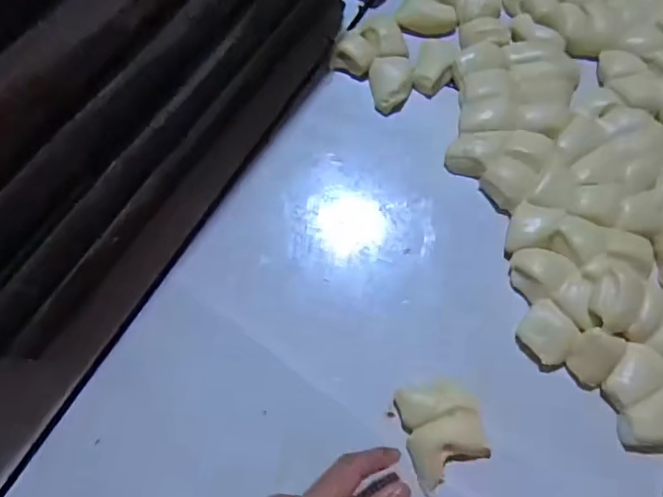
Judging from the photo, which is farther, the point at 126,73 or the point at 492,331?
the point at 492,331

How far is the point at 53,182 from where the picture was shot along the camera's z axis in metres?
0.341

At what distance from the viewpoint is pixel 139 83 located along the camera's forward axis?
1.172ft

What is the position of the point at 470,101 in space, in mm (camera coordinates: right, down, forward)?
(130, -136, 470)

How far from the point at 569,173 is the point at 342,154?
0.643 feet

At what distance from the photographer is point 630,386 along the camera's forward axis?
14.55 inches

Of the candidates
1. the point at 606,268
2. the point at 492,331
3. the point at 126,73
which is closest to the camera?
the point at 126,73

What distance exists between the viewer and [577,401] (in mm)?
394

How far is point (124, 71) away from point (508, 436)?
0.393m

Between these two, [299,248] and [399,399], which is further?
[299,248]

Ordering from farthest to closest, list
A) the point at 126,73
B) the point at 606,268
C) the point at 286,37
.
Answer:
1. the point at 286,37
2. the point at 606,268
3. the point at 126,73

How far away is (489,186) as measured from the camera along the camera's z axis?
0.435m

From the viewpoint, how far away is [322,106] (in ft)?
1.559

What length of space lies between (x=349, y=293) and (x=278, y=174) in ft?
0.382

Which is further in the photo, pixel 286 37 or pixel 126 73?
pixel 286 37

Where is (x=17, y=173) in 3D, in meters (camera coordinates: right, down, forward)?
(-0.183, -0.044, 0.317)

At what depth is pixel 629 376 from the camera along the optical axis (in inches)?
14.64

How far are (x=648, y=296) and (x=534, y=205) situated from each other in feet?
0.364

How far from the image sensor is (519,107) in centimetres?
45.3

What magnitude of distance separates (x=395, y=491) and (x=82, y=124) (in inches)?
11.71

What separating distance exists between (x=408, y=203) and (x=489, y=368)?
0.156m

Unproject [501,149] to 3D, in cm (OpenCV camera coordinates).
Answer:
(14.9, -8.7, 44.2)

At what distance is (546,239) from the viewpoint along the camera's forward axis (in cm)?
40.9
